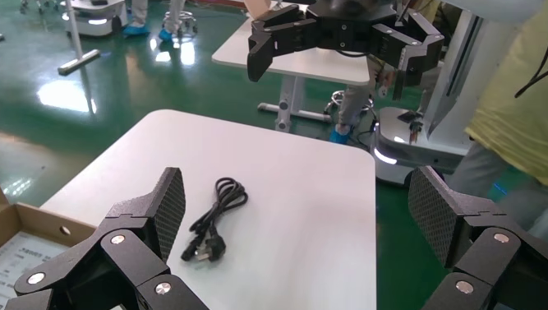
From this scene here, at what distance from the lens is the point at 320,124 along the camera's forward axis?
2.525m

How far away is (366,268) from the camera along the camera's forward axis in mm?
573

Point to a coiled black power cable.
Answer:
[212, 219]

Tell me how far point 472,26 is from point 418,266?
108.0 centimetres

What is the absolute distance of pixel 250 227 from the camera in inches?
24.69

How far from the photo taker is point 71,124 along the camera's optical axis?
2.263 m

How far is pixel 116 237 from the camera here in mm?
105

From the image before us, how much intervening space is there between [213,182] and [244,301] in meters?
0.274

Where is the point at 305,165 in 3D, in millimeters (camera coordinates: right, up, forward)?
(69, -24, 796)

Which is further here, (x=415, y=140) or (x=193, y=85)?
(x=193, y=85)

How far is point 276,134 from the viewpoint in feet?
2.947

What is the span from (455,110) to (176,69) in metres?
2.294

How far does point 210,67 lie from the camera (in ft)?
10.559

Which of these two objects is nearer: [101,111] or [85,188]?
[85,188]

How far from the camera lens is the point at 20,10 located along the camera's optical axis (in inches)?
166.79

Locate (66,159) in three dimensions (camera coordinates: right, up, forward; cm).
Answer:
(-115.1, -2.3, 196.8)

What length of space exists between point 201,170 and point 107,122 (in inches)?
72.08

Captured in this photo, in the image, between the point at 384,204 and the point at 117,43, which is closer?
the point at 384,204
